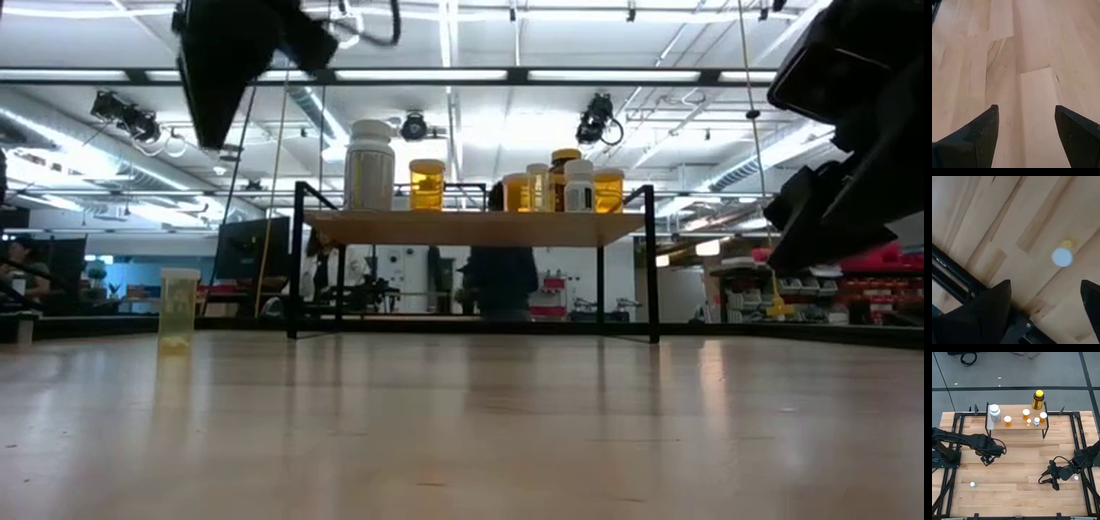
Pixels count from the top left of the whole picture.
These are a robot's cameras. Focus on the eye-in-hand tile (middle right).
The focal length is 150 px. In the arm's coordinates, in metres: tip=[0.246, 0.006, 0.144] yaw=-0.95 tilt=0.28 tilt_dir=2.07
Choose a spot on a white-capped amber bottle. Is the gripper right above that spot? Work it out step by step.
White-capped amber bottle: pixel (1062, 256)
Going straight down, the gripper lands at: (1062, 253)
Offset right in the picture ≈ 0.000 m
Offset up in the picture ≈ -0.004 m
Picture right, in the arm's axes = (cos(yaw), sin(yaw)) = (cos(-0.95), sin(-0.95)) = (0.582, -0.813)
Picture up, in the arm's axes = (-sin(yaw), cos(yaw)) = (0.813, 0.582)
Move = offset right × picture right + offset up × picture up = 0.000 × (0.582, -0.813) + (-0.004) × (0.813, 0.582) = (-0.003, -0.002) m
New position = tip + move = (0.246, 0.006) + (-0.003, -0.002) = (0.243, 0.004) m
Length of the move = √((-0.003)² + (-0.002)²) = 0.004 m
Lined up (within 0.02 m)? 0.004 < 0.02, so yes
